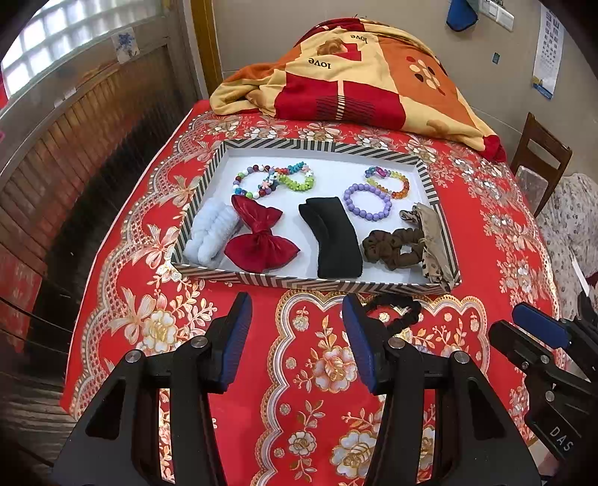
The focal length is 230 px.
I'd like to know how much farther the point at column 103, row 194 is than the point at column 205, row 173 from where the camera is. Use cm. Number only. 6.3
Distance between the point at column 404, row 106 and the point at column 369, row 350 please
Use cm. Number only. 51.1
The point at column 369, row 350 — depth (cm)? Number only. 7.6
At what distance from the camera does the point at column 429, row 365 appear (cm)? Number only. 6.7
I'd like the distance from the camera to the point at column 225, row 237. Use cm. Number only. 25.4
